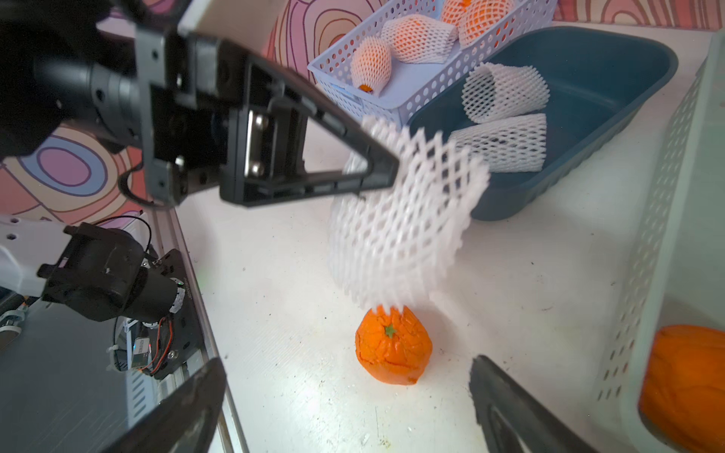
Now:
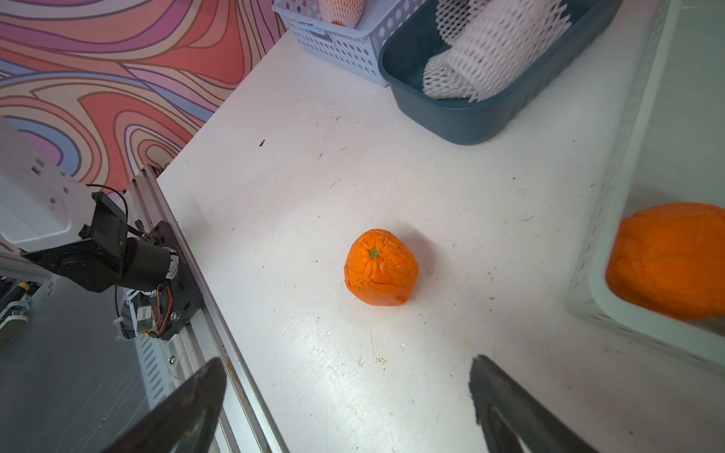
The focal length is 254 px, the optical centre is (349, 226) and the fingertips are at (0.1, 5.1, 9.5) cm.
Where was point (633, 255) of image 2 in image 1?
[663, 379]
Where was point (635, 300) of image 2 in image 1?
[668, 431]
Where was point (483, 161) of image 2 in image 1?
[501, 239]
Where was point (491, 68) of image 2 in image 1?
[514, 155]
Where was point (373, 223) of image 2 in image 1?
[390, 291]
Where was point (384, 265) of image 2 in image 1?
[399, 345]
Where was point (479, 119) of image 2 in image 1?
[501, 200]
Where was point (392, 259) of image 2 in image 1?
[408, 339]
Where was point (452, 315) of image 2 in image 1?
[464, 402]
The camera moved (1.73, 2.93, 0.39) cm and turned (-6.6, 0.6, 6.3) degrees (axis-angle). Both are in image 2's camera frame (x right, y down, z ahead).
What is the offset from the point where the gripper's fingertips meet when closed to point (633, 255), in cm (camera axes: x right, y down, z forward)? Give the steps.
Match in image 1: (663, 379)
Lens distortion: small, but non-square pixels can throw off triangulation
Estimated depth ≈ 15.4 cm
Right of the camera ≈ 17.3 cm
Down from the camera ≈ 1.6 cm
From the fingertips = (right, down, depth) - fingertips = (17.3, 1.6, 15.4) - (0.1, 5.1, 9.5) = (17.2, -3.5, 5.9) cm
Between the fingers? no
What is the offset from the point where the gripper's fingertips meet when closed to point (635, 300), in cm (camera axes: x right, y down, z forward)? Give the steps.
Match in image 1: (668, 431)
Lens distortion: small, but non-square pixels can throw off triangulation
Estimated depth ≈ 16.0 cm
Right of the camera ≈ 18.1 cm
Down from the camera ≈ 4.4 cm
From the fingertips = (right, down, depth) - fingertips = (18.1, 4.4, 16.0) - (0.1, 5.1, 9.5) = (18.0, -0.7, 6.5) cm
Between the fingers? no
